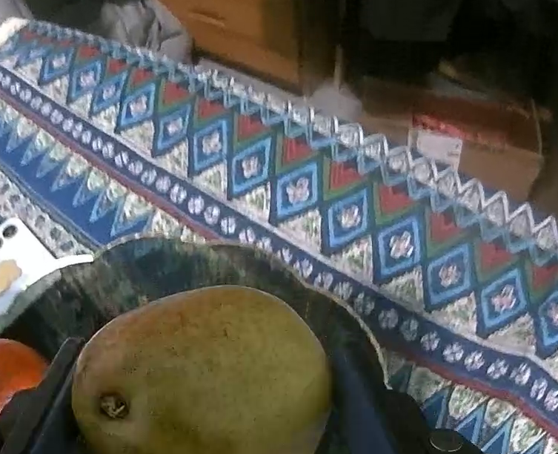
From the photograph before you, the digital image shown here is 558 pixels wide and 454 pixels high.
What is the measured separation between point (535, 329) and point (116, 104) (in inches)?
12.89

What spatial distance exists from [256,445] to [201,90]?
11.31 inches

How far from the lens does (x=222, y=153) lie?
30.6cm

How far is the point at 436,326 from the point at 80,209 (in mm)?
251

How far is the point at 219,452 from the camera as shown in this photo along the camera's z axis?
8.5 centimetres

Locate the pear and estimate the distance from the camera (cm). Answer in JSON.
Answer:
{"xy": [201, 402], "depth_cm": 8.5}

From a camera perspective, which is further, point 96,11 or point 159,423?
point 96,11

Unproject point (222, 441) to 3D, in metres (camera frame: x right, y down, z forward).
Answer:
(-0.010, 0.043, 0.085)

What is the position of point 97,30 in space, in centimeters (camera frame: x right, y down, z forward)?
(-30.2, -34.3, 69.1)

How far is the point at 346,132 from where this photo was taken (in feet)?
0.98

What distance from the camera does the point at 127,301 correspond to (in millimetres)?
272

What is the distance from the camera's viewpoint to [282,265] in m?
0.27

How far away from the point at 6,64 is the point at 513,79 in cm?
69.2

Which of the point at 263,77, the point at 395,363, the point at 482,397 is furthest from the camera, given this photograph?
the point at 263,77

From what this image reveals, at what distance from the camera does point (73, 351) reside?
0.325 feet

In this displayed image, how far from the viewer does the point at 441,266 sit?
25.7 centimetres

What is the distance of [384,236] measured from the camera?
0.883 ft

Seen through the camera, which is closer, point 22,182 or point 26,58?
point 22,182
